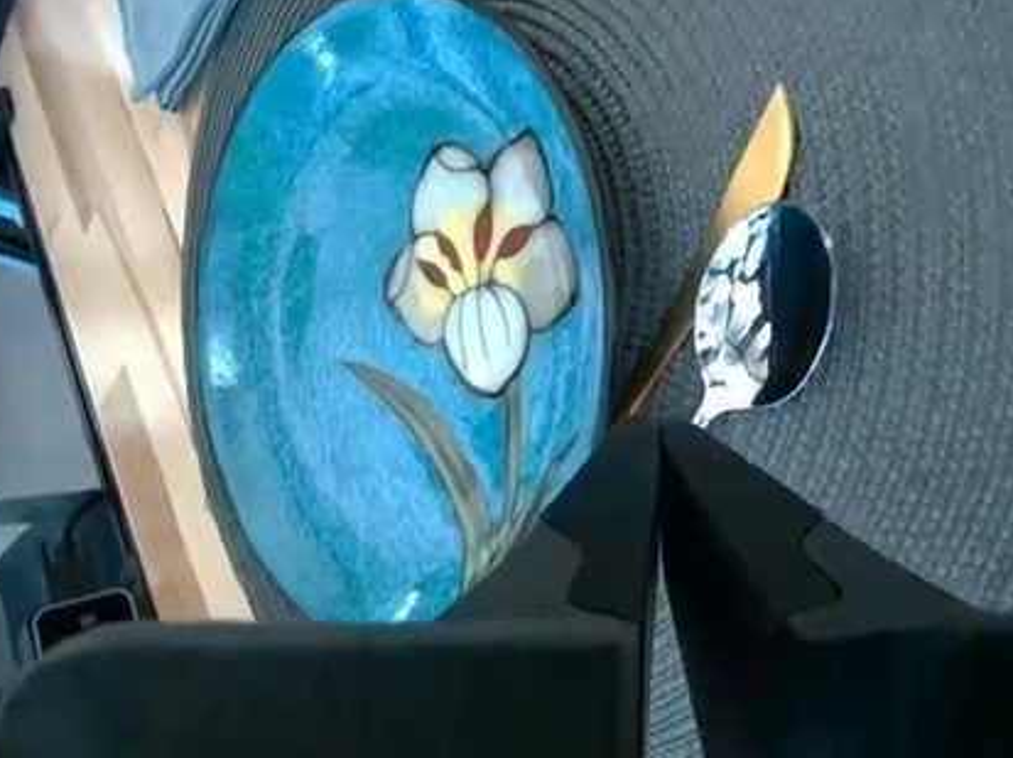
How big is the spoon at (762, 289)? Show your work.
Actual size ≈ 4.6 cm
Opposite edges: (762, 204), (762, 405)
Size in pixels = 405 - 204 = 201 px
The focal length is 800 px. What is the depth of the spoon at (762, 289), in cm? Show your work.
Depth = focal length × actual size / size in pixels = 800 × 4.6 / 201 = 18.3 cm
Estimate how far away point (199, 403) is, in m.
0.31
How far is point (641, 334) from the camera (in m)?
0.21
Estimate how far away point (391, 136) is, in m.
0.26
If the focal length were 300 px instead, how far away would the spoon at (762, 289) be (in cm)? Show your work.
Depth = focal length × actual size / size in pixels = 300 × 4.6 / 201 = 6.9 cm
